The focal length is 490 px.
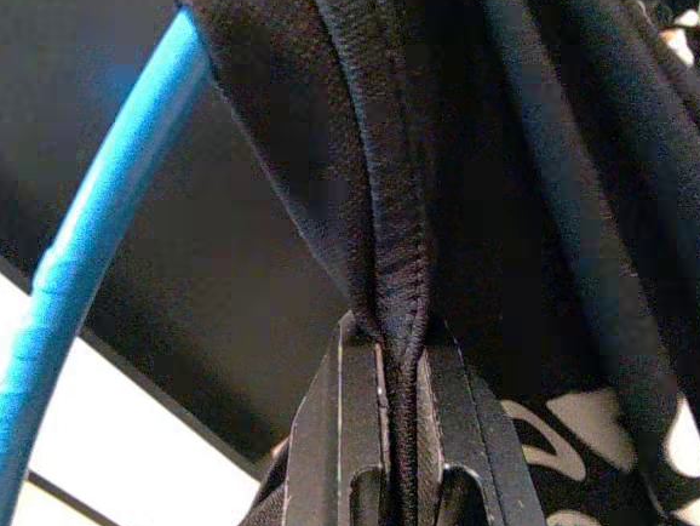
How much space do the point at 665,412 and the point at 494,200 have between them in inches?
1.96

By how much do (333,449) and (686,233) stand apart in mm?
73

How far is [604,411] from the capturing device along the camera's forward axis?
0.101 m

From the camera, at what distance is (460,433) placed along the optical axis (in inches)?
2.58

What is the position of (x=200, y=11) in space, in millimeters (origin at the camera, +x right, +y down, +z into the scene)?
(-19, -32, 61)

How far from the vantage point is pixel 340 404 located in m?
0.070

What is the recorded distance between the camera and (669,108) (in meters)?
0.082

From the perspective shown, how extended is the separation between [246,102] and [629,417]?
90 millimetres

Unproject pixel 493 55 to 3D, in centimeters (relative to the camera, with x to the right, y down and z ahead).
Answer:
(2.6, -3.7, 8.7)

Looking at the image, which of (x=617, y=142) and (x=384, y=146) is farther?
(x=617, y=142)

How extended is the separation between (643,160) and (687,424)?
49mm

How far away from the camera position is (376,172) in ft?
0.227

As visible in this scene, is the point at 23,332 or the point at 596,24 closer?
the point at 23,332

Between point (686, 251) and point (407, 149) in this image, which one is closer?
point (407, 149)

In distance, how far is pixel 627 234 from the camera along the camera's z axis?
0.093 m

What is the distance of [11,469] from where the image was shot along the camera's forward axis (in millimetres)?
65

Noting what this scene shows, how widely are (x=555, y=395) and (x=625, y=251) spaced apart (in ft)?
0.114

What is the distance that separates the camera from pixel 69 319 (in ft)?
0.208

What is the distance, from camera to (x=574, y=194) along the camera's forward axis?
0.084 m

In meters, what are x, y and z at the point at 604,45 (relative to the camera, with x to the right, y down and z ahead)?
(0.044, -0.037, 0.083)

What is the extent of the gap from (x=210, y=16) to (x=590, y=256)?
7.2 centimetres
